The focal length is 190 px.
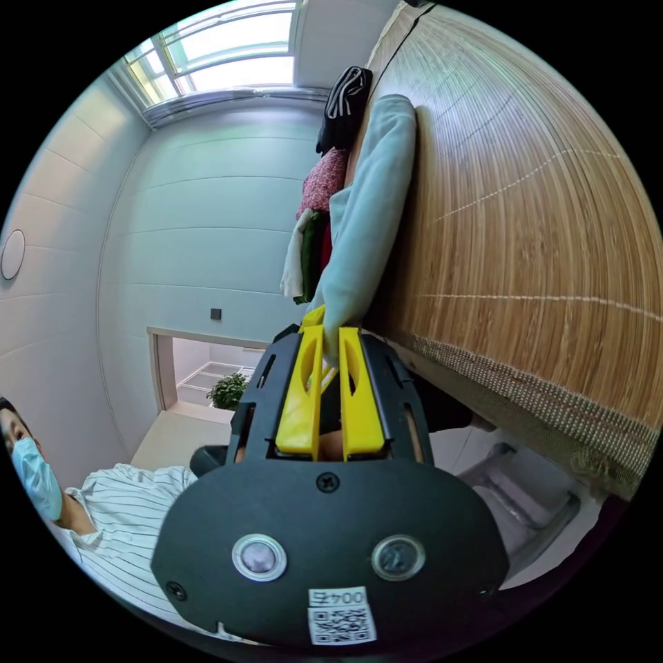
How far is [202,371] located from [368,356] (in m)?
4.811

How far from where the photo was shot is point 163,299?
4.417 ft

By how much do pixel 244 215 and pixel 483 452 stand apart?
6.983ft

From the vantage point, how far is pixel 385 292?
0.718 feet

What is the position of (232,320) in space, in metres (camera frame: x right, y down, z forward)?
(-0.839, -0.136, 1.492)

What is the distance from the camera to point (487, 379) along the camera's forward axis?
78 mm

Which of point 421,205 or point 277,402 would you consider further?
point 421,205

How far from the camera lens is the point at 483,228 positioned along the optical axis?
82mm

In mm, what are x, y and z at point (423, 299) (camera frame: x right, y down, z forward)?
(74, -30, 144)

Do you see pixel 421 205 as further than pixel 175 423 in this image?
No

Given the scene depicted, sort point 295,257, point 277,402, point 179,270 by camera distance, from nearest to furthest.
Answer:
point 277,402 → point 295,257 → point 179,270

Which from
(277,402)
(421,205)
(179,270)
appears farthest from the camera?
(179,270)

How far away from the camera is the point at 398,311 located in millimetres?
184

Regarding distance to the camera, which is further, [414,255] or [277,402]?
[414,255]

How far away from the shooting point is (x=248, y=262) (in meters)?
1.433

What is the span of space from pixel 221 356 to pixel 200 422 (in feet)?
9.845

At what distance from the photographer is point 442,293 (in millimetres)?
122

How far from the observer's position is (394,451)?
5.7 centimetres

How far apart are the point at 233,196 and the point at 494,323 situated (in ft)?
6.449

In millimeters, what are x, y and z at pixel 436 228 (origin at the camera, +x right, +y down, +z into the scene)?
(85, -88, 129)

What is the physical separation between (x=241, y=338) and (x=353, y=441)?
5.454ft

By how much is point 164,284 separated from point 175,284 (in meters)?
0.129

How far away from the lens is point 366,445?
0.060 meters
